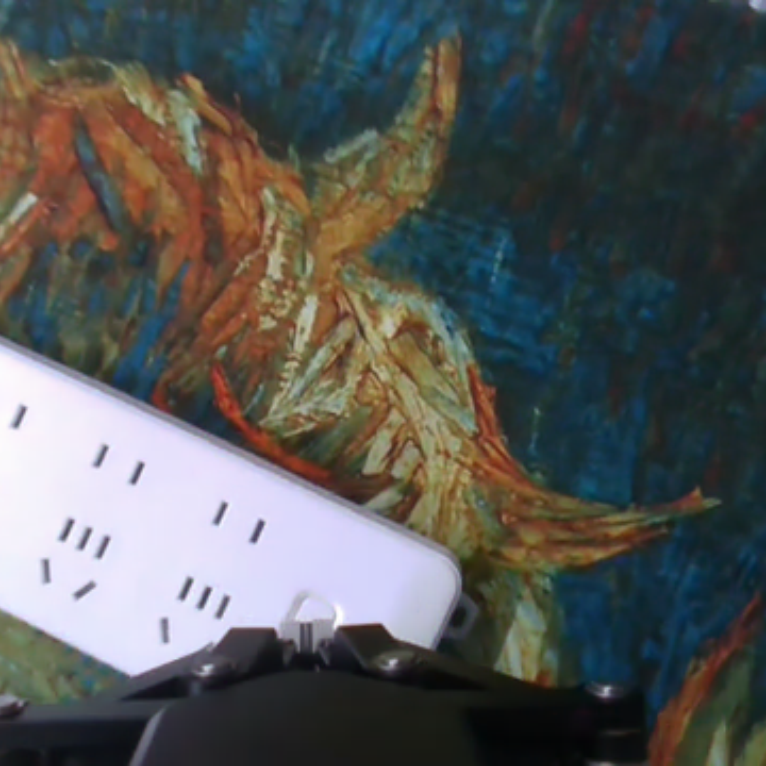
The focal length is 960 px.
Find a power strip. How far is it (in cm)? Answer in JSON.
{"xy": [96, 518], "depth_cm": 29.9}
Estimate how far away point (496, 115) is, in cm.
31.9
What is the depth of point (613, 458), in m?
0.310
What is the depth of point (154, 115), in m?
0.333
